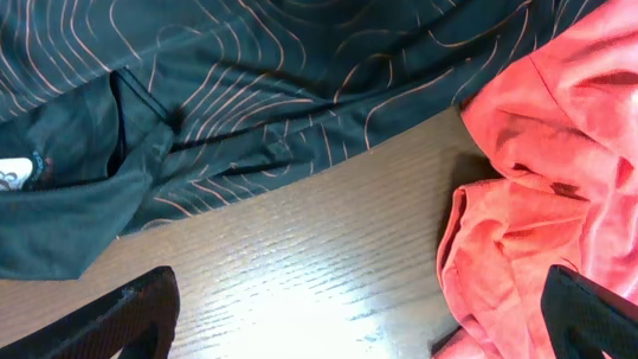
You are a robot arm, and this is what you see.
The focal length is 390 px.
How far to go forward till I'm level with the white label? A rough figure will do. Don't use digits.
Fifteen centimetres
Which way and how far, horizontally and vertically, to line the fingers up with the black garment located at x=281, y=51? A rough figure will do. Don't use digits.
Five centimetres to the left; three centimetres up
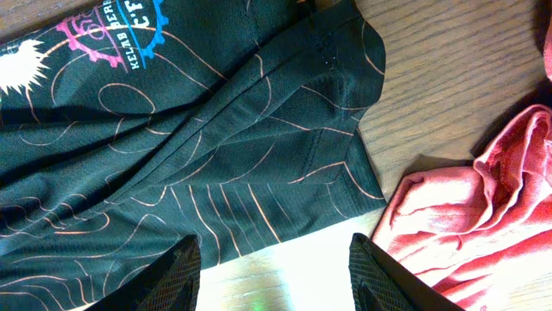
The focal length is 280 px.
How far to go forward till I'm level with the coral-red garment located at x=464, y=229? A rough figure will do. Don't use digits.
Seven centimetres
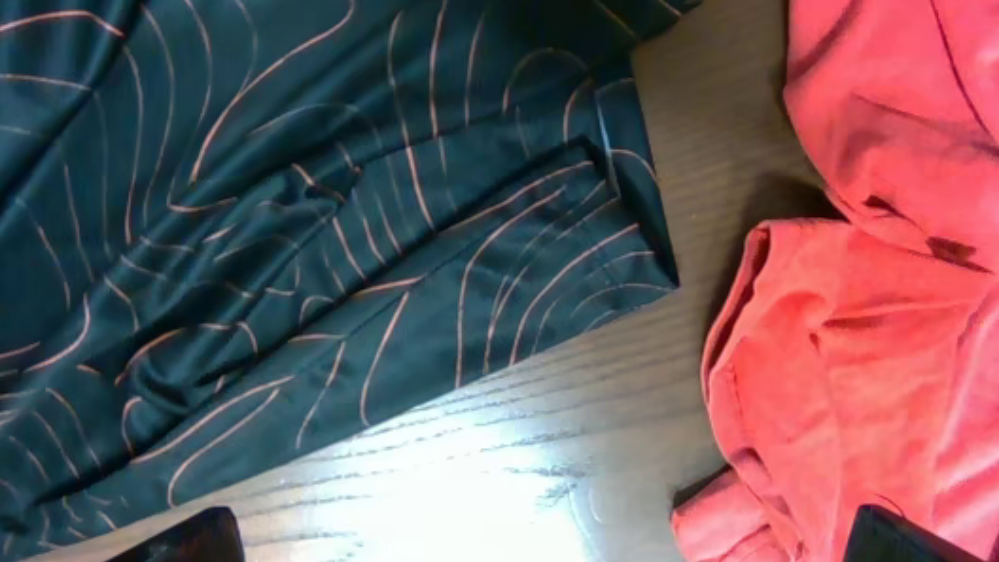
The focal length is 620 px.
How far to go forward till I'm level with the black garment located at x=299, y=199? A rough figure will do. Don't use digits.
Sixteen centimetres
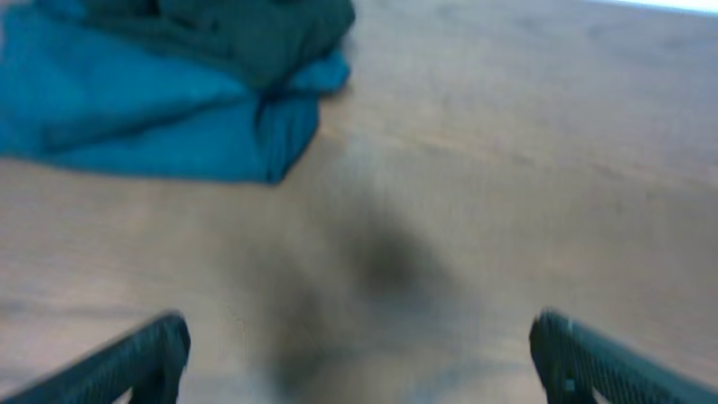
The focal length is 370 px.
How far to go forward till I'm level with the black garment located at x=255, y=38? A rough figure will do. Don't use digits.
Twenty-one centimetres
